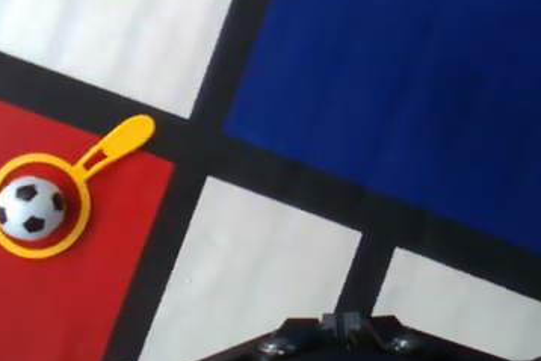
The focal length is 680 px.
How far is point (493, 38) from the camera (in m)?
0.401
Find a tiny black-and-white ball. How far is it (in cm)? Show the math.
Location: (32, 204)
Edges: (6, 232), (54, 184)
Size in the image = √((54 − 6)² + (232 − 184)²) = 68 px
True size ≈ 3.5 cm
Distance from the camera = focal length × true size ÷ size in the image = 680 × 3.5 ÷ 68 = 35.0 cm
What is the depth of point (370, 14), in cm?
40.1
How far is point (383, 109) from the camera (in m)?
0.400
